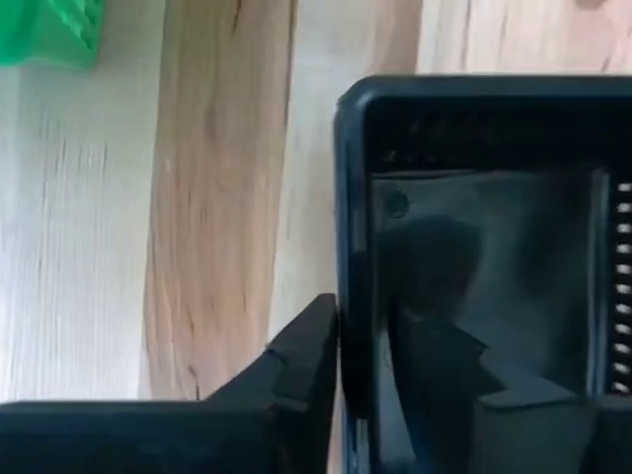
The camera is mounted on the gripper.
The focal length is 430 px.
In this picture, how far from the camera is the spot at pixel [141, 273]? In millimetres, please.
148
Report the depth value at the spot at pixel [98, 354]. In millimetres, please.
149
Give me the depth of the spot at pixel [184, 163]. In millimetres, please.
147
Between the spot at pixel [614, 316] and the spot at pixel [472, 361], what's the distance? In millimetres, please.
118
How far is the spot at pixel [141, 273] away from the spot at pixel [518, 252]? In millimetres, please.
133
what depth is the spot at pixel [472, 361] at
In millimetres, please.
68
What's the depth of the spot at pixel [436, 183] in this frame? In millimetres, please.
145
